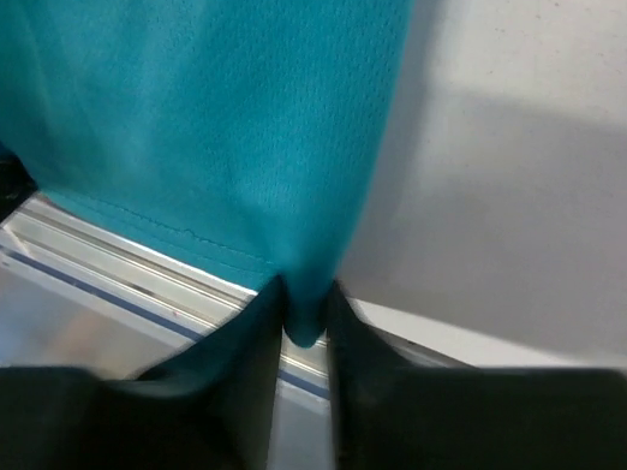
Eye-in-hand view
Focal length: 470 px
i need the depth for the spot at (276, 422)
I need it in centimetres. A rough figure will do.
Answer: ~29 centimetres
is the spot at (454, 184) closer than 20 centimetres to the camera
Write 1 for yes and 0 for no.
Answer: 1
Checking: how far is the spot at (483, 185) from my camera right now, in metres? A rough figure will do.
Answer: ~0.10 metres
